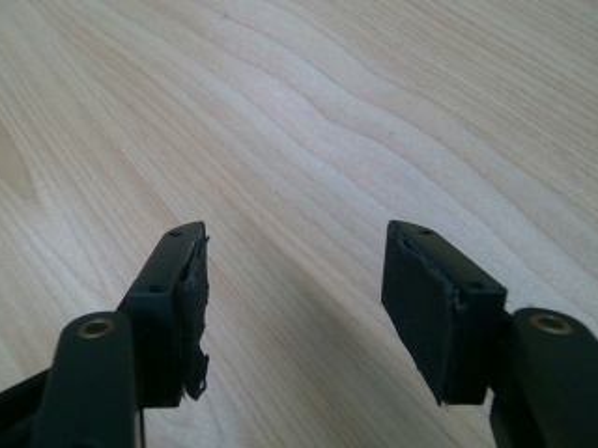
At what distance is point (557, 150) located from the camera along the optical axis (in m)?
0.155

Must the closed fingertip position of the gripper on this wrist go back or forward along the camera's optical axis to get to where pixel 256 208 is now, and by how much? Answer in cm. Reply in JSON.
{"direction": "forward", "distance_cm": 3.8}

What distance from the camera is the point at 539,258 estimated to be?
0.470ft

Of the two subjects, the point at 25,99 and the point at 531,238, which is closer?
the point at 531,238

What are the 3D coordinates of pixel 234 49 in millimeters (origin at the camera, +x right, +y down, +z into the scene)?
(-28, -75, 172)

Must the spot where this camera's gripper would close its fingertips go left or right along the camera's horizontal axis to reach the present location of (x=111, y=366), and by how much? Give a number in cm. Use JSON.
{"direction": "left", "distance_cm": 2.5}

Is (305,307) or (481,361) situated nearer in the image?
(481,361)

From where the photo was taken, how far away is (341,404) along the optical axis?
130 millimetres

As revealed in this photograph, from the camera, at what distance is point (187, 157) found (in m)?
0.157

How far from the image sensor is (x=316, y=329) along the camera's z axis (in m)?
0.137

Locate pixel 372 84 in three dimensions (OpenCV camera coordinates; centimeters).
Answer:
(2.9, -5.6, 16.5)

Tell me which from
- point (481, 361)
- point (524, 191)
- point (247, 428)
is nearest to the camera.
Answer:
point (481, 361)

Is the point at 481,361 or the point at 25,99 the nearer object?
the point at 481,361

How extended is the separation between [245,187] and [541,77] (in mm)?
121

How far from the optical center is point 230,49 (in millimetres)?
172

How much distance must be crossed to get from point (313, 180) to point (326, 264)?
32 millimetres

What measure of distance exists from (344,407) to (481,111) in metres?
0.119

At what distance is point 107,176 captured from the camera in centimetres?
15.6

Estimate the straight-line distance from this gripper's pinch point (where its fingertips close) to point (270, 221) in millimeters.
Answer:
38

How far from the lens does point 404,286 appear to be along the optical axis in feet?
0.292

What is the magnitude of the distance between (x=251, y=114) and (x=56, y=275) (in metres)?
0.097

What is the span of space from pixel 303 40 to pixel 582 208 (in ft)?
0.400

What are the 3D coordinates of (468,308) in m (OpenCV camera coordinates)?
(0.028, 0.014, 0.070)

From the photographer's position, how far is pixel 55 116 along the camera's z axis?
165 millimetres

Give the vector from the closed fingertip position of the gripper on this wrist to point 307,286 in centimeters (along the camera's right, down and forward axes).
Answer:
(0.4, 1.5, 2.9)

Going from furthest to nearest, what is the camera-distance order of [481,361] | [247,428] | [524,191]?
[524,191], [247,428], [481,361]

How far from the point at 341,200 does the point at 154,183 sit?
72 millimetres
